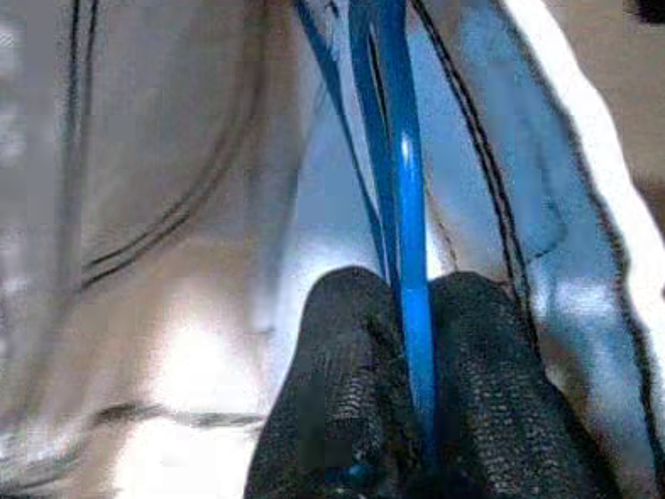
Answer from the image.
the surface at (491, 197) to the surface at (589, 366) straight line (inches) = 1.3
range to the surface at (491, 197) (inches) = 3.9
the surface at (417, 288) camera range (inches) = 3.0
depth to the surface at (351, 342) (inches) = 2.9
range to the surface at (589, 366) (inches) = 3.0
measured depth of the surface at (591, 242) (inches) = 3.0
depth to the surface at (555, 300) (inches) = 3.3
the surface at (347, 381) depth estimate (inches) = 2.6
